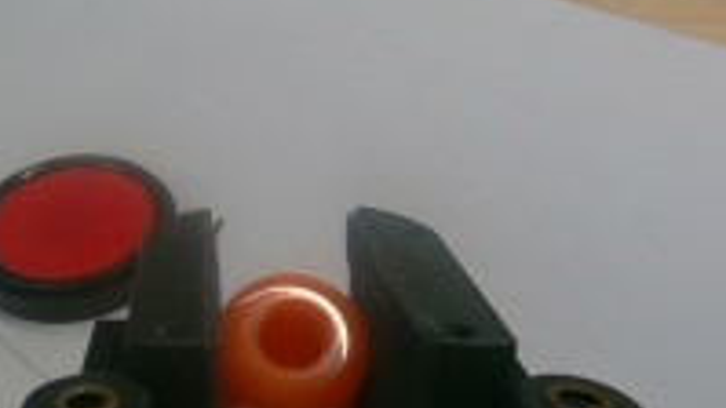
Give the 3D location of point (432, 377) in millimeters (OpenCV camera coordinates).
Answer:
(6, 16, 75)

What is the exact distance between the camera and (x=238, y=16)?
1.243 ft

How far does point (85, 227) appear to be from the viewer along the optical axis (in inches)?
9.64

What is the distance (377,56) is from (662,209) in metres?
0.133

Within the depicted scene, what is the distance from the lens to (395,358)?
82 millimetres

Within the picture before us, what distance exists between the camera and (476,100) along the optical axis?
0.332 m

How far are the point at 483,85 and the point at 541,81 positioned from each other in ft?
0.079

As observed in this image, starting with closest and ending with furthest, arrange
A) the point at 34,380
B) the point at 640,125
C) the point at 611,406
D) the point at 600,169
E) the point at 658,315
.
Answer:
the point at 611,406 → the point at 34,380 → the point at 658,315 → the point at 600,169 → the point at 640,125

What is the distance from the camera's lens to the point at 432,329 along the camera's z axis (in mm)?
76

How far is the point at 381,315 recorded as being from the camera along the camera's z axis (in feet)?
0.285

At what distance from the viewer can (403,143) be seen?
0.307 m

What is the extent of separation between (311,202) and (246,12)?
0.144m

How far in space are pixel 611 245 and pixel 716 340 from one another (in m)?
0.042

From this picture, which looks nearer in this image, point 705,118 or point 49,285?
point 49,285

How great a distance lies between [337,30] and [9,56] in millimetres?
152

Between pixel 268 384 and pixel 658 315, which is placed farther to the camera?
pixel 658 315

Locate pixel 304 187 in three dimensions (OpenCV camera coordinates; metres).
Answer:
(-0.022, -0.006, 0.285)

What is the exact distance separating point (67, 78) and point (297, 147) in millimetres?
113

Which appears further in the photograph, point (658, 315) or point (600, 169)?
point (600, 169)

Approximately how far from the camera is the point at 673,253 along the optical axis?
0.889 feet

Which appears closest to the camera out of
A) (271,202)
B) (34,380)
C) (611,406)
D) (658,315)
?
(611,406)

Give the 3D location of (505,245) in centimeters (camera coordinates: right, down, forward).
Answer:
(4.4, 1.4, 26.8)

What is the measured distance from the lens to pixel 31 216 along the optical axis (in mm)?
247
